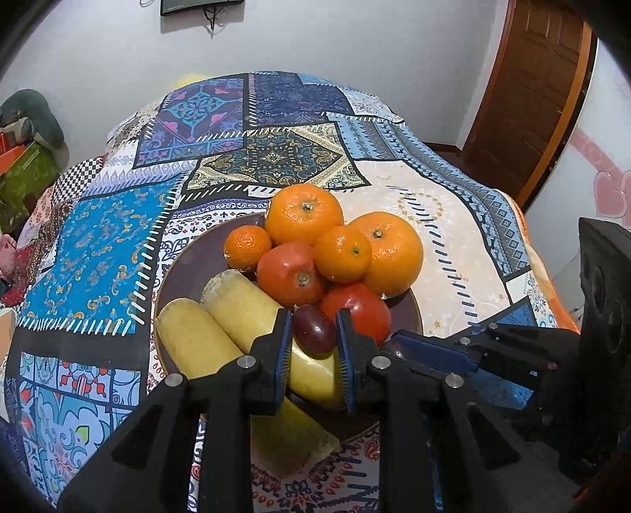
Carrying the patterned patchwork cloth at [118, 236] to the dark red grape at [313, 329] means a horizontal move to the right in the frame.
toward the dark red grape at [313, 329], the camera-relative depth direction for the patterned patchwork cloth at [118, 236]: closer
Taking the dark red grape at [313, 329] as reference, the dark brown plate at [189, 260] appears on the left side in the photo.
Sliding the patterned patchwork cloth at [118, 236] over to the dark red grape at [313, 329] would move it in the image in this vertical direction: down.
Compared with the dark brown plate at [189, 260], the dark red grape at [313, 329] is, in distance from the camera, closer.
